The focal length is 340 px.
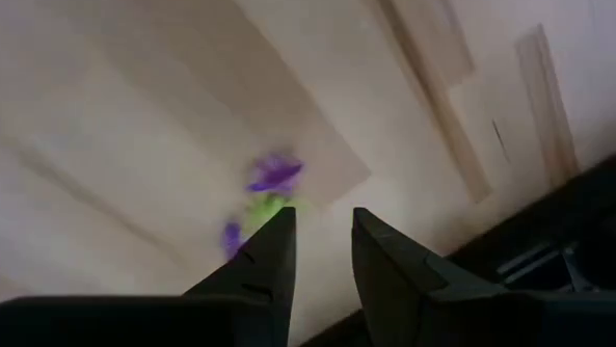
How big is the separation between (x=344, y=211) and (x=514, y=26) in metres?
0.101

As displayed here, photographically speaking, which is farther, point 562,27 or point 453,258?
point 453,258

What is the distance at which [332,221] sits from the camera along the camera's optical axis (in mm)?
163

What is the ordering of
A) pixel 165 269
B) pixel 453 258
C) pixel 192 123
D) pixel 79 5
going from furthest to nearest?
pixel 453 258 → pixel 165 269 → pixel 192 123 → pixel 79 5

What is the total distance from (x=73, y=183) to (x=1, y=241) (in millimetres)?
44

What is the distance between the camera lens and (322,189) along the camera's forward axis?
0.152 metres

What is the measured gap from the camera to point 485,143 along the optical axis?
0.512 feet

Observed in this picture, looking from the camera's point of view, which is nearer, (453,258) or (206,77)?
(206,77)

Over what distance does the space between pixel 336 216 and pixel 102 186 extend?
0.101 meters

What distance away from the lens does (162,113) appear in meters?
0.120

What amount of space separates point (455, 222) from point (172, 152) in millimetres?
144

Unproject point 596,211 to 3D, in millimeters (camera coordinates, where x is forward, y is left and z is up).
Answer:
(175, -146, -19)

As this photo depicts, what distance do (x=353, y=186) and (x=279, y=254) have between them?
0.086m

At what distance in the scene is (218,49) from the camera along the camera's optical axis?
0.112 m

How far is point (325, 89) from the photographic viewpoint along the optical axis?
127mm

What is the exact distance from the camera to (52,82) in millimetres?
107

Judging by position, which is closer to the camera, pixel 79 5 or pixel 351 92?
pixel 79 5

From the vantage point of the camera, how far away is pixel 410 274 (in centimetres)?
6.7

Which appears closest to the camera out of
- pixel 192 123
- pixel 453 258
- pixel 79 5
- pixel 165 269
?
pixel 79 5

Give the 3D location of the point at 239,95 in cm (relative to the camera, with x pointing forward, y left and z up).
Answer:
(12.2, 2.5, 2.8)

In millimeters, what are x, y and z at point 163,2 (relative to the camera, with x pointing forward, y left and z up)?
(102, 45, 53)

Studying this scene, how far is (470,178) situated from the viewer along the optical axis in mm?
165

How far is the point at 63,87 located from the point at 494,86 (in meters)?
0.162
